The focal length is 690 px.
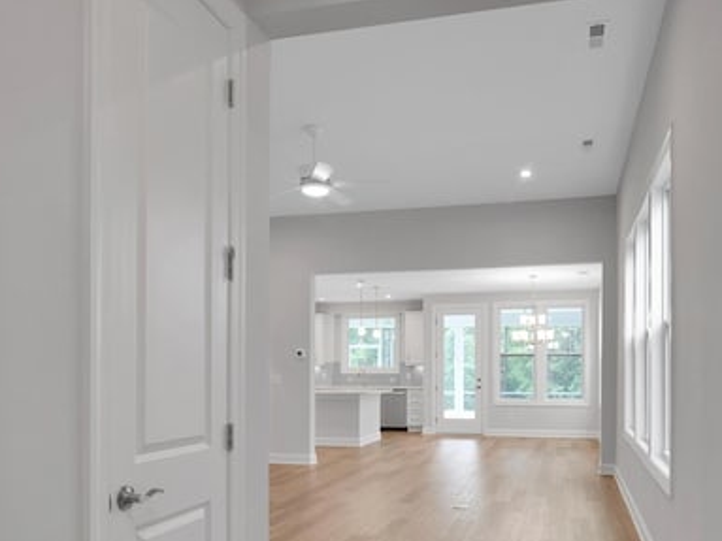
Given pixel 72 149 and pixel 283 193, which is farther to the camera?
pixel 283 193

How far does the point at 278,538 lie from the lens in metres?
4.65

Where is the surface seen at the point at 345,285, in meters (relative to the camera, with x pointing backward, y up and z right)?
(-10.78, -0.24, -0.22)

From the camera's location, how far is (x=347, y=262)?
7985 mm

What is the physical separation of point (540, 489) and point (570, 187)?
9.64 ft

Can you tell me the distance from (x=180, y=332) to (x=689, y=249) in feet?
6.84

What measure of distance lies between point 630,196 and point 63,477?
4724 millimetres

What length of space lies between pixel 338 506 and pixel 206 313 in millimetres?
3848

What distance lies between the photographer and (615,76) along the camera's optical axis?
4031 mm

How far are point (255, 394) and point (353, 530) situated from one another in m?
2.67

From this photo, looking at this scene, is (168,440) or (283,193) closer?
(168,440)

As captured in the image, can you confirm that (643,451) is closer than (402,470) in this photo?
Yes

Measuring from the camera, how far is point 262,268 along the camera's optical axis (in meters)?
2.69

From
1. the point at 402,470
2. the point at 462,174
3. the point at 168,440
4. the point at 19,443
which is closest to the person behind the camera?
the point at 19,443

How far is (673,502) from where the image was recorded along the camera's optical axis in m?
3.19

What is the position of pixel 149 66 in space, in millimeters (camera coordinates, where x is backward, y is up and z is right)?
(-2013, 577, -596)

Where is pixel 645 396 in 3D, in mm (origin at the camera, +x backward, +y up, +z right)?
(-4729, -896, 2021)

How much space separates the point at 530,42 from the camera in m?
3.59

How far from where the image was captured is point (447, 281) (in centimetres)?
981

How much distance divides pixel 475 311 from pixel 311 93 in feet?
25.3

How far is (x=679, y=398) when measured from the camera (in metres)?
3.09

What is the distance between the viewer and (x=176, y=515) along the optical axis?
2.08 meters

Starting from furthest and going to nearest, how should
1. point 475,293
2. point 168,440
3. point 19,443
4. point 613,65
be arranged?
point 475,293 → point 613,65 → point 168,440 → point 19,443
